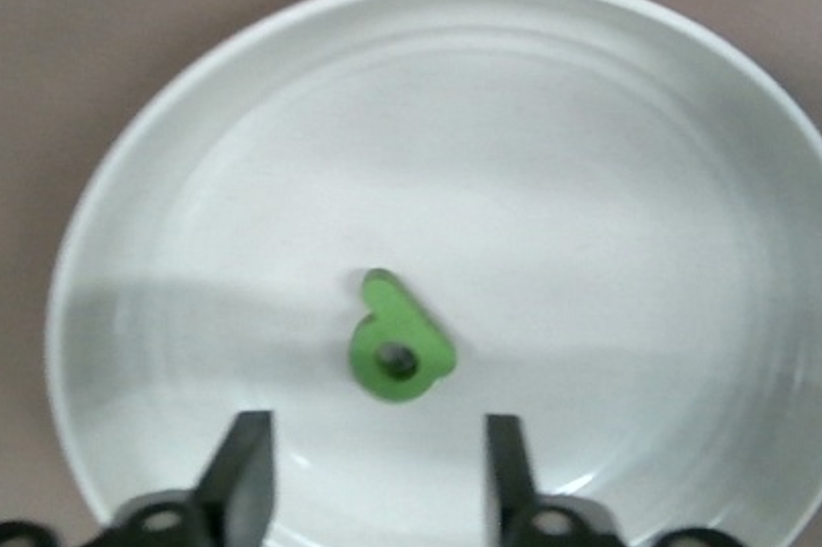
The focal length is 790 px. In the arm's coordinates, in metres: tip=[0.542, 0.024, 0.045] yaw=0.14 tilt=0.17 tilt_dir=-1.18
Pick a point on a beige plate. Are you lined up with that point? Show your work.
Beige plate: pixel (796, 153)
Spot straight below the gripper: (383, 362)
Gap right in the picture ~ 0.097 m
Gap up in the picture ~ 0.056 m
Picture right, in the arm's axes = (cos(yaw), sin(yaw)) = (cos(0.14), sin(0.14)) = (0.990, 0.140)
Picture up, in the arm's axes = (-sin(yaw), cos(yaw)) = (-0.140, 0.990)
Move = gap right * picture right + gap up * picture up = 0.097 * (0.990, 0.140) + 0.056 * (-0.140, 0.990) = (0.088, 0.069) m
Target = tip + move = (0.542, 0.024) + (0.088, 0.069) = (0.630, 0.093) m
Distance to move = sqrt(0.088**2 + 0.069**2) = 0.112 m
Lined up (within 0.02 m)? 0.112 >= 0.02, so no
